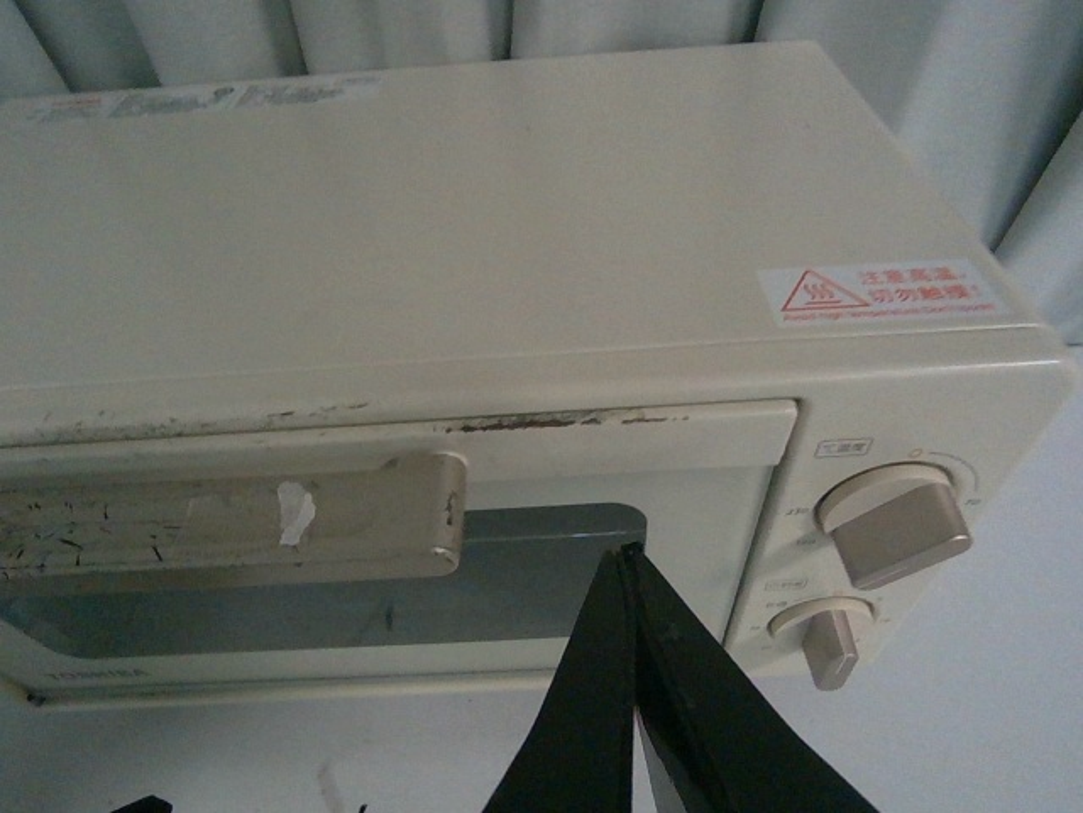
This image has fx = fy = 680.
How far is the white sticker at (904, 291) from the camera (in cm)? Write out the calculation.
Real size ≈ 5.3 cm
Endpoints: (769, 296), (991, 289)
Apparent size = √((991 - 769)² + (296 - 289)²) = 222 px
Depth = focal length · real size / apparent size = 680 · 5.3 / 222 = 16.2 cm
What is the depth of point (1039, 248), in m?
0.340
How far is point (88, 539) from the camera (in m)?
0.148
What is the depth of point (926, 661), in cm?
29.3
